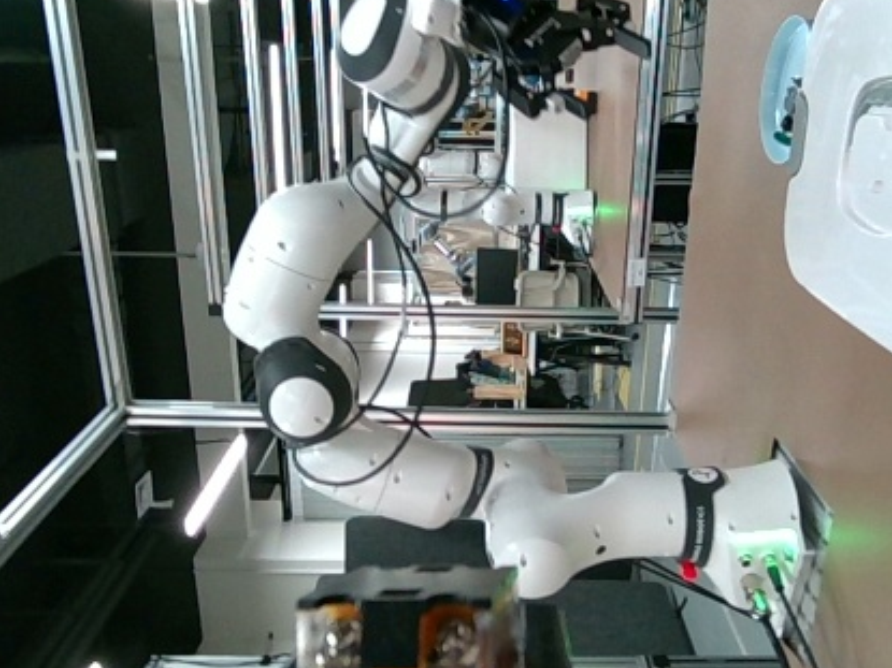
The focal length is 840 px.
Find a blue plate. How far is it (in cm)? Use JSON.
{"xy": [785, 61], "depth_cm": 111.1}
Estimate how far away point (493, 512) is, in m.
1.064
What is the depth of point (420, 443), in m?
1.062
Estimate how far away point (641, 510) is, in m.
1.043
